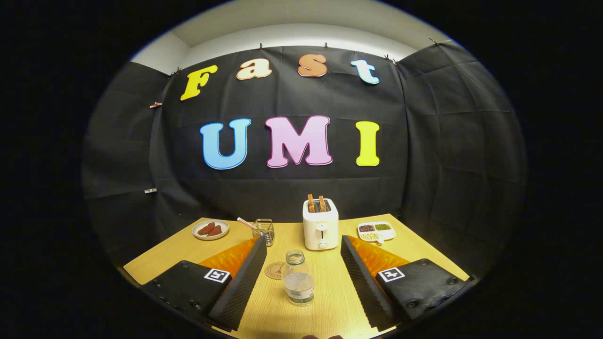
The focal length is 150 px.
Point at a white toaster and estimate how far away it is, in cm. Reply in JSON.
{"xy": [321, 221], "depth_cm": 48.1}
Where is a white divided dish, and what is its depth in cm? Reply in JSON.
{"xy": [386, 234], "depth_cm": 53.1}
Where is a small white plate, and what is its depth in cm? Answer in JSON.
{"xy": [223, 224], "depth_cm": 70.5}
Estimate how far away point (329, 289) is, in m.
0.297
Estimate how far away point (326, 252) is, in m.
0.496
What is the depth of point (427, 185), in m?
0.777
